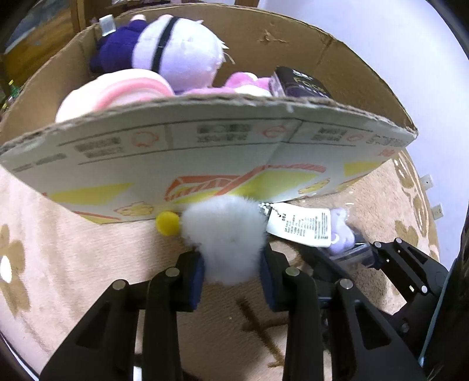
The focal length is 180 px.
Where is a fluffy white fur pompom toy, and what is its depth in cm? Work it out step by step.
Location: (225, 226)
Endpoints: (197, 250), (266, 226)
Size in the image = √((266 - 197)² + (250 - 226)²) = 73 px
Actual size ≈ 4.1 cm
Depth = focal length × actual size / size in the image = 180 × 4.1 / 73 = 10.1 cm
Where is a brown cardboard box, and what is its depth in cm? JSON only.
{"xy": [263, 148], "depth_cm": 6.0}
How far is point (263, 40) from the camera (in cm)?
12.9
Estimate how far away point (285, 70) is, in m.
0.111
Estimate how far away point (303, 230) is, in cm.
13.1
